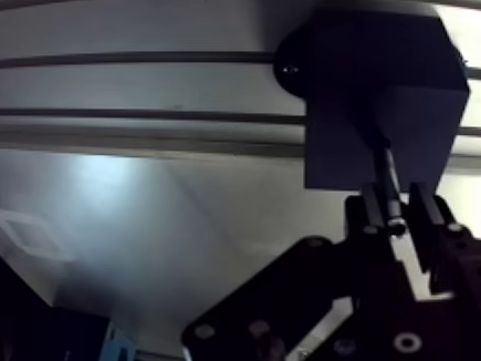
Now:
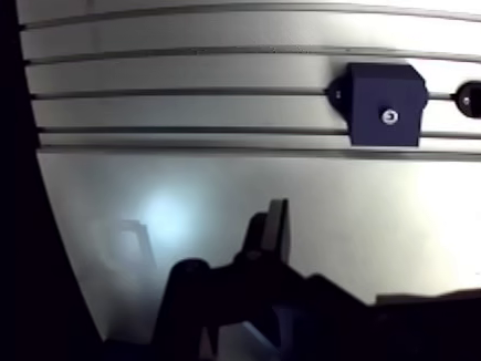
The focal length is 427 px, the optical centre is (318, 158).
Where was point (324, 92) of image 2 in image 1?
[269, 58]
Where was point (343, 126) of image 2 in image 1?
[299, 114]
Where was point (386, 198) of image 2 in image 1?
hidden
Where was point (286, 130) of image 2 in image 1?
[206, 114]
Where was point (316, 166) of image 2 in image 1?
[260, 170]
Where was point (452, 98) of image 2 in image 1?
out of view
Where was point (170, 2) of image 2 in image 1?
out of view
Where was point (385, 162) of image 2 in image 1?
hidden
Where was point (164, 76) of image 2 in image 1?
[10, 41]
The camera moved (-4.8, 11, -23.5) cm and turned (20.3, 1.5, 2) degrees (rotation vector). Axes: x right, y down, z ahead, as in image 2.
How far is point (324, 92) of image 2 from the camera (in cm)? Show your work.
Match in image 1: (269, 58)
Lens distortion: small
With the camera's turn undone = (269, 58) rotated by (-20.3, -1.5, -2) degrees = (258, 213)
Parallax in y = 213 − 92 = 121 px
Pixels from centre = 213 − 158 = 55 px
Depth = (focal length × move down − pixels from centre × move ahead) ÷ parallax = (427 × 11 − 55 × (-23.5)) ÷ 121 = (4697 − (-1292.5)) ÷ 121 = 5989.5 ÷ 121 = 49.5 cm
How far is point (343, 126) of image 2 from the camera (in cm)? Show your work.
Match in image 1: (299, 114)
Lens distortion: small
With the camera's turn undone = (299, 114) rotated by (-20.3, -1.5, -2) degrees = (288, 269)
Parallax in y = 269 − 126 = 143 px
Pixels from centre = 269 − 158 = 111 px
Depth = (focal length × move down − pixels from centre × move ahead) ÷ parallax = (427 × 11 − 111 × (-23.5)) ÷ 143 = (4697 − (-2608.5)) ÷ 143 = 7305.5 ÷ 143 = 51.1 cm
